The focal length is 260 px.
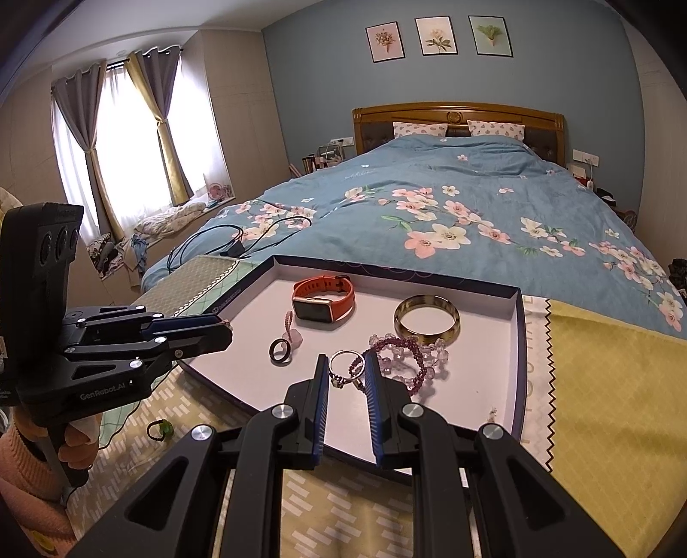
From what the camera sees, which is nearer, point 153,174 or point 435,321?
point 435,321

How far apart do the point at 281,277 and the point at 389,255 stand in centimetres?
21.6

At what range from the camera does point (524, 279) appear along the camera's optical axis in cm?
36.6

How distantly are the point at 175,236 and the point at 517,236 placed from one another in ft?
7.29

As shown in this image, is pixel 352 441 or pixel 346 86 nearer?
pixel 352 441

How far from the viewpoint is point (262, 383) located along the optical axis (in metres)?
0.21

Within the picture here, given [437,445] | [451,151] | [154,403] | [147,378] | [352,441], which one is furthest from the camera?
[451,151]

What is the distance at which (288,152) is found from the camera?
102.69 inches

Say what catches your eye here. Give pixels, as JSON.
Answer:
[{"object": "yellow cloth", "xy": [601, 386]}, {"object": "silver ring", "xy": [343, 365]}, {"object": "green-stone ring", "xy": [160, 428]}, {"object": "orange watch", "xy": [324, 300]}, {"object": "black ring", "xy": [280, 351]}, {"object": "amber bangle", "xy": [427, 320]}]

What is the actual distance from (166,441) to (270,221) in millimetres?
839

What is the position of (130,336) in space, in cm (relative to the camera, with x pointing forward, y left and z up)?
(14.0, 15.2, -2.8)

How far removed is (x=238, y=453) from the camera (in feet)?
0.21

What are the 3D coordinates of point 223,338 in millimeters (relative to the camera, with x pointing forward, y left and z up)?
(157, 79, -27)

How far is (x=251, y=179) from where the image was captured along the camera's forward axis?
2.34 m

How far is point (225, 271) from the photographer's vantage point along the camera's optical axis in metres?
0.40

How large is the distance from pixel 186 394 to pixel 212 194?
101.21 inches

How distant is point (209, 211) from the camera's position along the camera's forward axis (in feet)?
6.71

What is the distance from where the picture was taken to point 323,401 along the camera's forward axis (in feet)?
0.29
